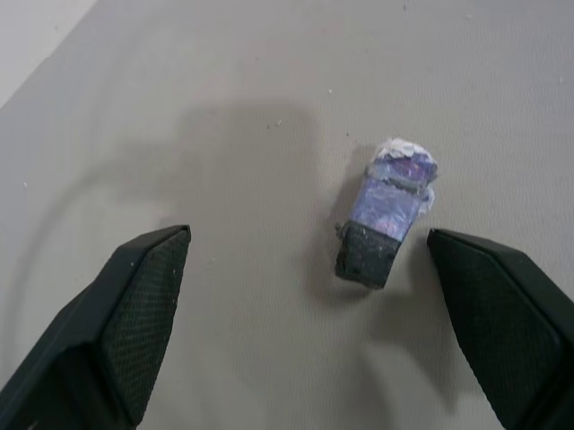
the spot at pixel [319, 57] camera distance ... 12.9 centimetres
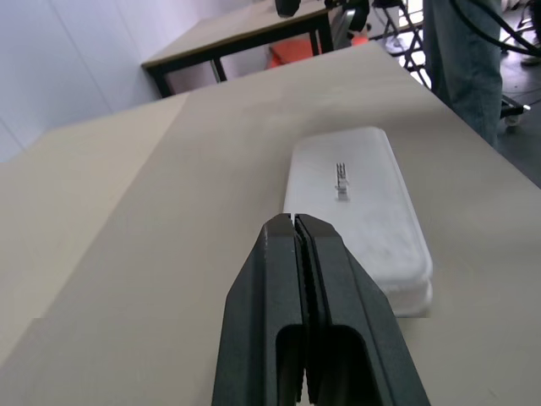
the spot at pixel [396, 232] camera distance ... 19.5 centimetres
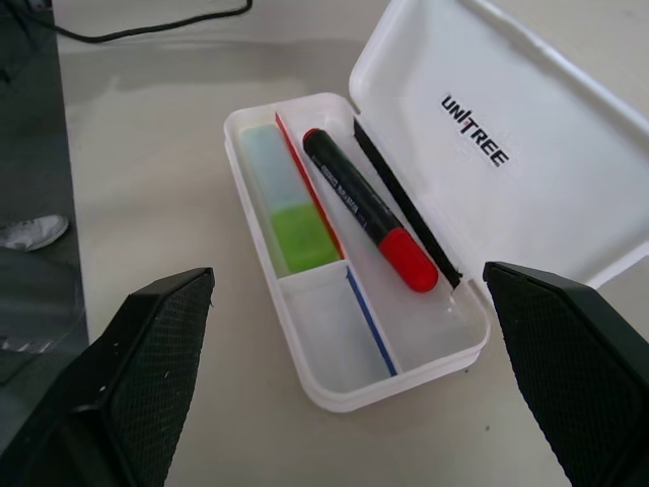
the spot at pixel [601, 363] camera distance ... 6.2 centimetres
